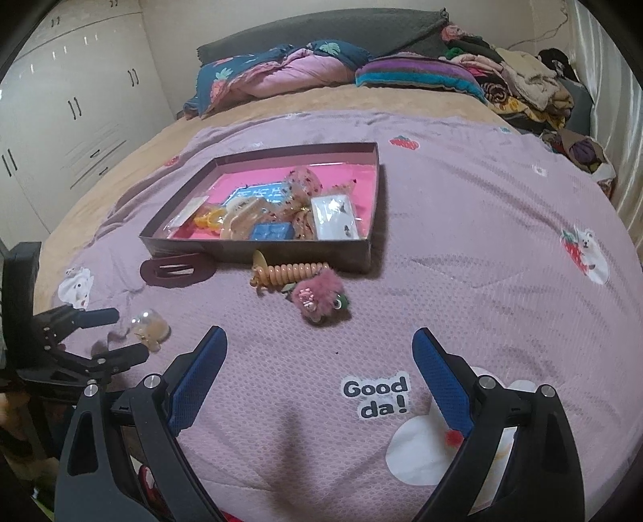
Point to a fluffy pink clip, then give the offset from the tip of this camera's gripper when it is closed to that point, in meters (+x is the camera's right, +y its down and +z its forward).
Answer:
(318, 299), offset (-0.002, -0.010, 0.054)

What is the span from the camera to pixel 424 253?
22.3 centimetres

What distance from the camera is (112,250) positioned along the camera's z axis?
33.0 cm

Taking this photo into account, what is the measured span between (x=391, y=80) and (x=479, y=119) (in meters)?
0.55

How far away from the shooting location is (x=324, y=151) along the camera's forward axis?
0.37 m

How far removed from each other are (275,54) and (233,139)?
93.5cm

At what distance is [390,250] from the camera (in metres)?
0.23

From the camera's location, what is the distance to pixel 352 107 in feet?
2.14

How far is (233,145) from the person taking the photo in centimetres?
52.2

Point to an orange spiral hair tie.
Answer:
[293,269]

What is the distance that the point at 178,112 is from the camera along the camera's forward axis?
1.92 m

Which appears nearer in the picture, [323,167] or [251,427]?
[251,427]

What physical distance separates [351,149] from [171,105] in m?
2.97

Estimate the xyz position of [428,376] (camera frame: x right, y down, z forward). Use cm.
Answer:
(4.8, 5.0, 9.4)

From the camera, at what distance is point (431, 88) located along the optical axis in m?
0.83

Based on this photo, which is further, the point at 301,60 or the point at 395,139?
the point at 301,60

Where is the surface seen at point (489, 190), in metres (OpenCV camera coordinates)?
(0.235, -0.101, 0.271)

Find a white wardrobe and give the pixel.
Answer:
(72, 121)

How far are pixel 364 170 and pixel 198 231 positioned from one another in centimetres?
25.9

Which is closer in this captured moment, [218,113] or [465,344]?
[465,344]
